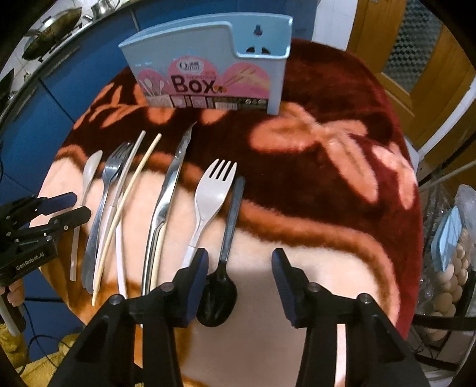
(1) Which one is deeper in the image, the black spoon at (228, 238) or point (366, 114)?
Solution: point (366, 114)
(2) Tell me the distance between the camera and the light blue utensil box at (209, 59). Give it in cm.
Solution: 13.2 centimetres
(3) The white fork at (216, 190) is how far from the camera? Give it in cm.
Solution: 14.3 centimetres
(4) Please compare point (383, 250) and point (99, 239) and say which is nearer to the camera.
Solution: point (383, 250)
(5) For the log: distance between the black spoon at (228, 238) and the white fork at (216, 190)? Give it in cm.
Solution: 3.8 centimetres
